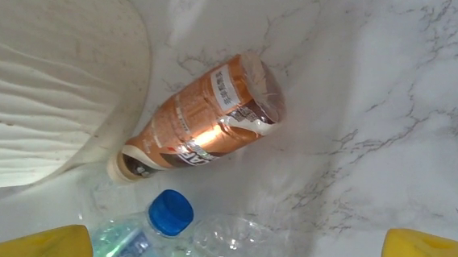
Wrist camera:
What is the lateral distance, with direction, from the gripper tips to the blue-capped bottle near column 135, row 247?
7.9 cm to the left
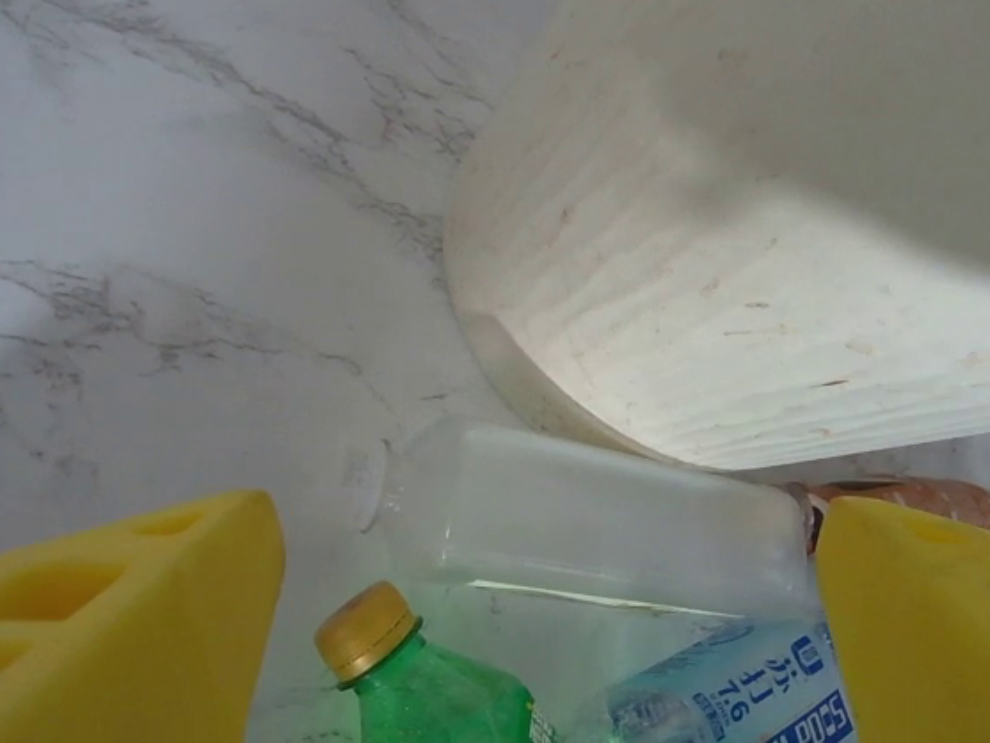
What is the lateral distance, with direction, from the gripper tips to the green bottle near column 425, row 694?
3.9 cm to the left
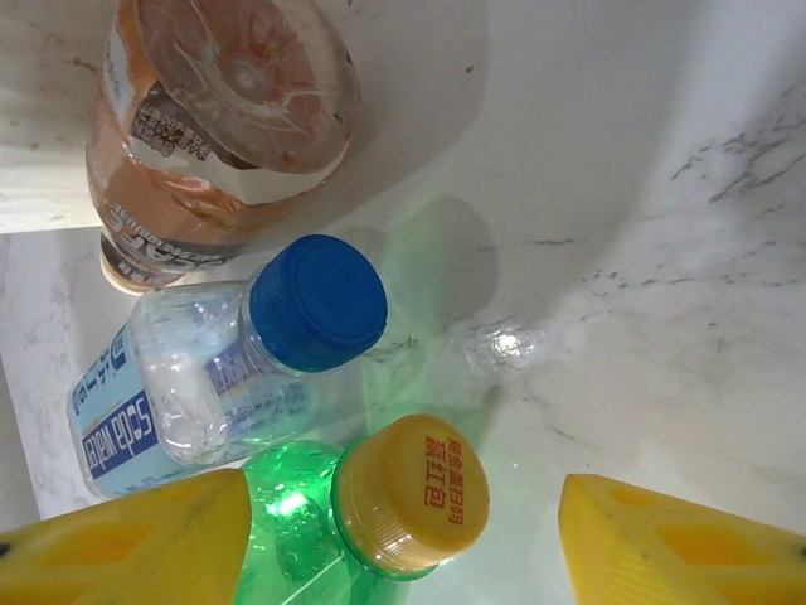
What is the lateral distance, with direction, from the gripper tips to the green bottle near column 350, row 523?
1.1 cm to the left
